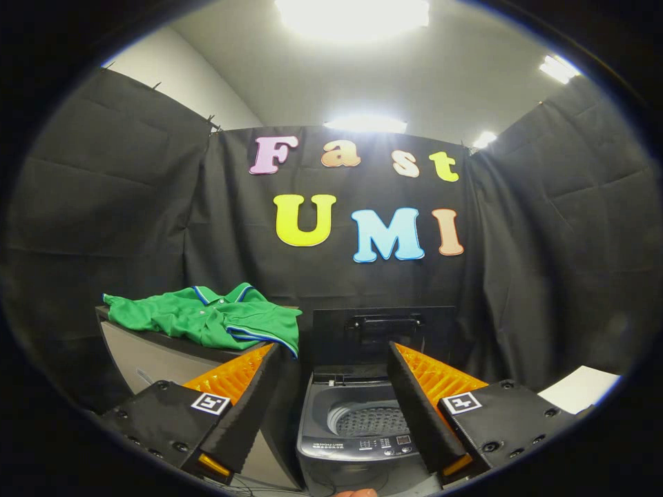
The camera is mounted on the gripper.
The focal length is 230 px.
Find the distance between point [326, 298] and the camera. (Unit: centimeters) 105.2 cm
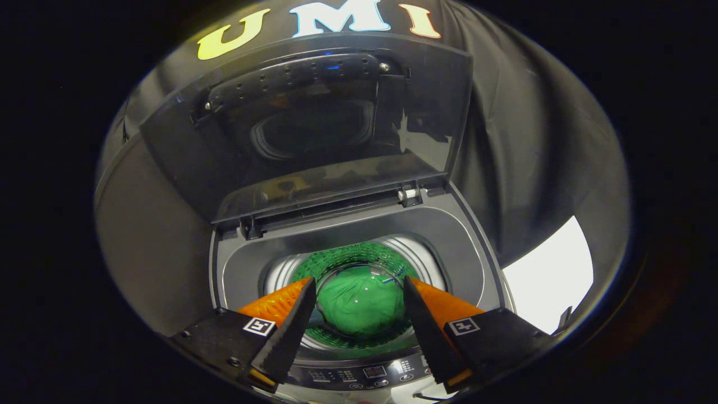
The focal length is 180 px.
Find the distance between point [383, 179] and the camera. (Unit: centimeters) 22.9 cm
